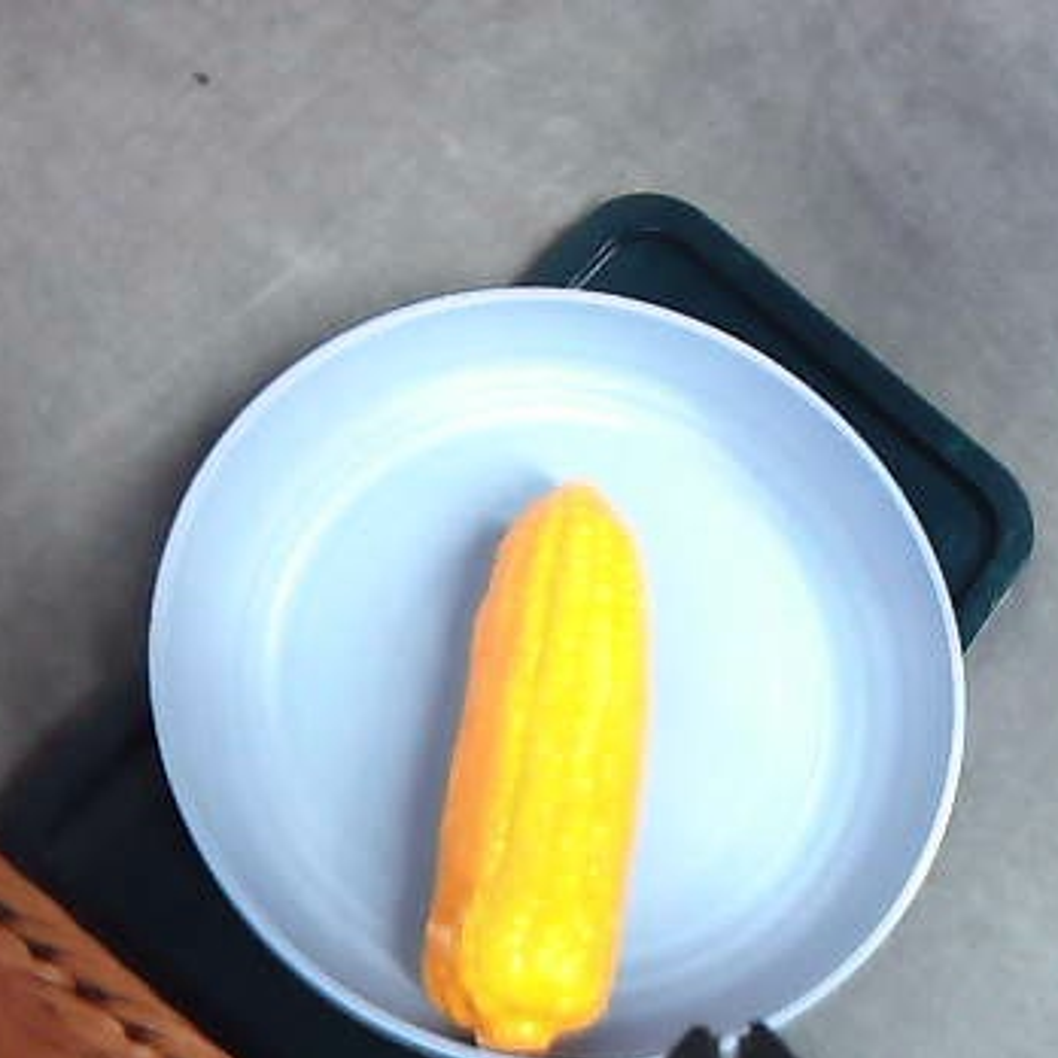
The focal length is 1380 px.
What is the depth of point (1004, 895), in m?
0.397
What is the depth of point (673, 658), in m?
0.383
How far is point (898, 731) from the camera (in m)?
0.377
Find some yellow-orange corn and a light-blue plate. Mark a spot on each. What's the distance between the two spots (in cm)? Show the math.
Yellow-orange corn: at (542, 798), depth ≈ 31.1 cm
Light-blue plate: at (338, 524), depth ≈ 36.3 cm
Gap across the image ≈ 9.2 cm
Depth gap = 36.3 - 31.1 = 5.2 cm
Total distance = √(gap across the image² + depth gap²) = √(9.2² + 5.2²) = 10.6 cm
